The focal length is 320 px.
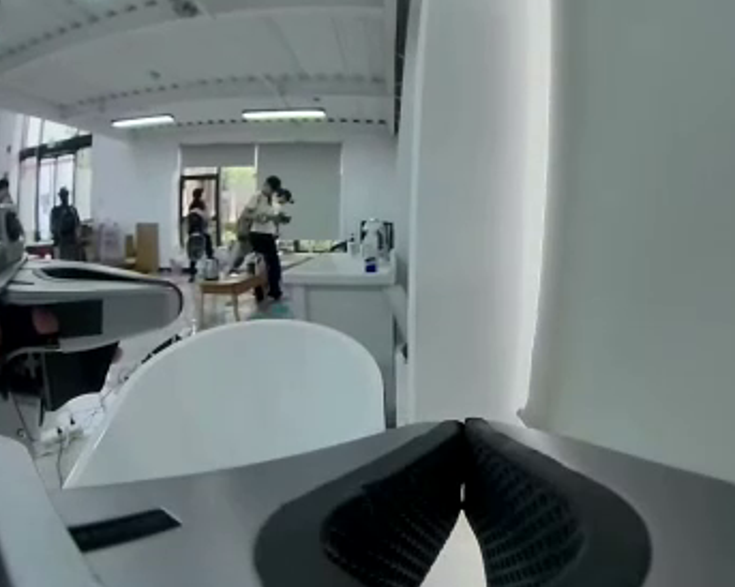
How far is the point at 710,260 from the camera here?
136 mm

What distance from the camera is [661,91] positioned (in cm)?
15.5

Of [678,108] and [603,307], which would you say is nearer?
[678,108]

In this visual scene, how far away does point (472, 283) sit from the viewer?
446mm

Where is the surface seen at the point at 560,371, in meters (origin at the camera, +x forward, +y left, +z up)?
(0.379, -0.251, -0.112)

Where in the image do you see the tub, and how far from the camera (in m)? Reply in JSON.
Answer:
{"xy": [241, 386], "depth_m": 1.040}

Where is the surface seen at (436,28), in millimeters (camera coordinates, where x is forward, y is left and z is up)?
(371, -75, 377)

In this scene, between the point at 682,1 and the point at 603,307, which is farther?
the point at 603,307

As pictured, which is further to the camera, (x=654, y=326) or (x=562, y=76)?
(x=562, y=76)

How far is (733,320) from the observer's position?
120mm

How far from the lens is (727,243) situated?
0.12 metres

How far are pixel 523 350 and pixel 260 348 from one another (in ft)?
2.86

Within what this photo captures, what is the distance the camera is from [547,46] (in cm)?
33.3

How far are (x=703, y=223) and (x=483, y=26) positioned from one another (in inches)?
16.23

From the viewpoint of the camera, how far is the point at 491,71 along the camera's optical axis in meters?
0.37

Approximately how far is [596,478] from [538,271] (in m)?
0.42

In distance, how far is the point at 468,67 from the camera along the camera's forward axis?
37.6 cm

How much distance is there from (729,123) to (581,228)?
20.3 centimetres
